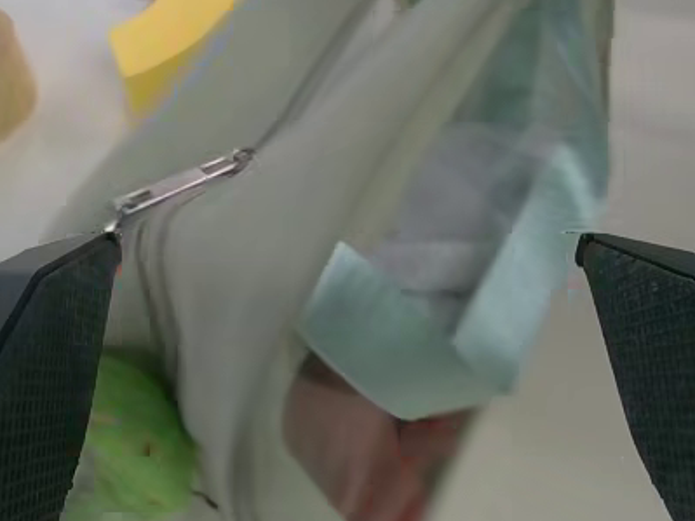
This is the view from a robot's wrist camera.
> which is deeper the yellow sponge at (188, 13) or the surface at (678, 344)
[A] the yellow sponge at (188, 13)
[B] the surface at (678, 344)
A
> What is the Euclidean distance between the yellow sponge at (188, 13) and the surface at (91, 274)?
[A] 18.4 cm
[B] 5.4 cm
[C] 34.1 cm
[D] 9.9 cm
C
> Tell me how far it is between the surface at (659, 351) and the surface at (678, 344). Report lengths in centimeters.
0.4 cm.
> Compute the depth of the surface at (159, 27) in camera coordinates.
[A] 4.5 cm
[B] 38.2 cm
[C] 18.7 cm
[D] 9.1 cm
B
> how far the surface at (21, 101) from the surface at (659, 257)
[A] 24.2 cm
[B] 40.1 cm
B
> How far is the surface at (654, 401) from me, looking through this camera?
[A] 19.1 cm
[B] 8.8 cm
B
